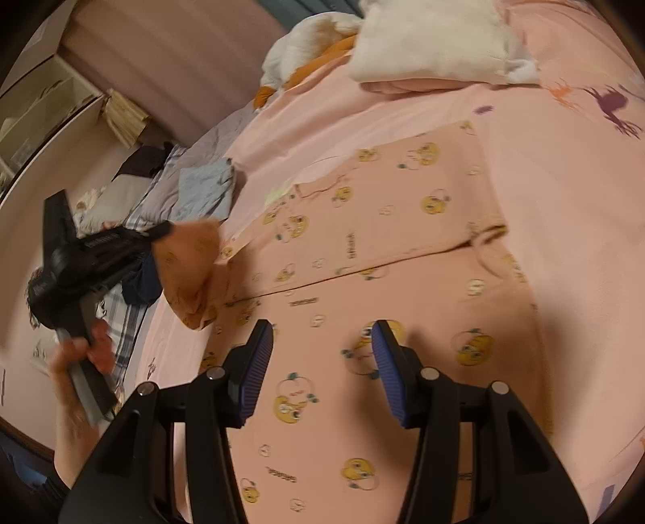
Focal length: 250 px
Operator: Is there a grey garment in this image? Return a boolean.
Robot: true
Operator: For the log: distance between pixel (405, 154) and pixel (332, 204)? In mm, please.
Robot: 105 mm
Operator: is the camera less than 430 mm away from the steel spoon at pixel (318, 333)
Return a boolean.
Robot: not in frame
